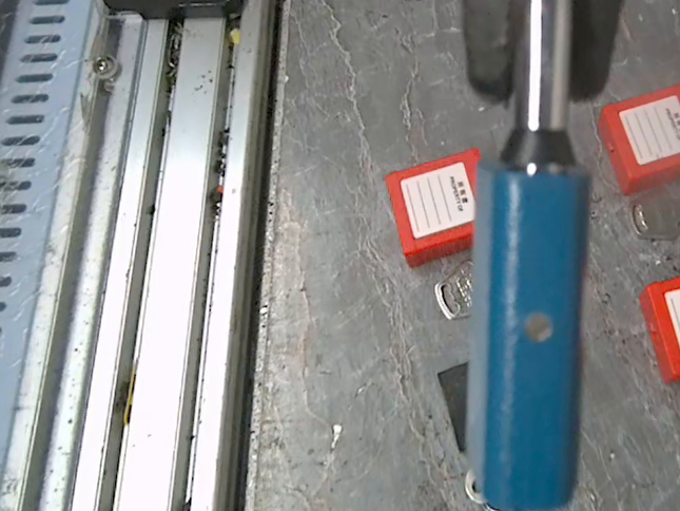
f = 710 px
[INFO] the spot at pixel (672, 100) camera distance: 12.2in
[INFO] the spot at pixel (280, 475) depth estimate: 12.8in
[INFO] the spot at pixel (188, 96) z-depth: 15.1in
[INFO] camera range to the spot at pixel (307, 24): 15.1in
